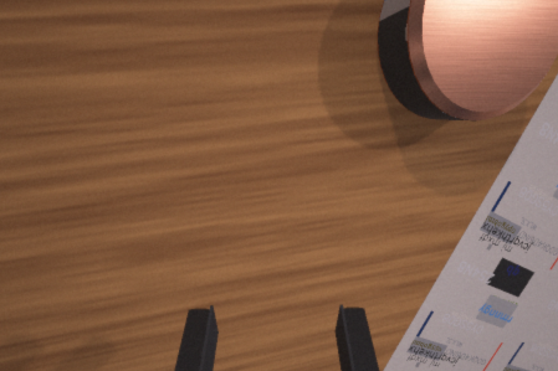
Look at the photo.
Is the gripper going to be short of the sheet of paper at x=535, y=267 even after moving 0.08 m in the direction it points? Return JSON.

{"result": true}

Check which is nearer my gripper tips — the can or the point at x=344, y=185. Return JSON.

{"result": "point at x=344, y=185"}

Based on this wrist cam shot, is the sheet of paper left of where the TCP is now? Return JSON.

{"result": false}

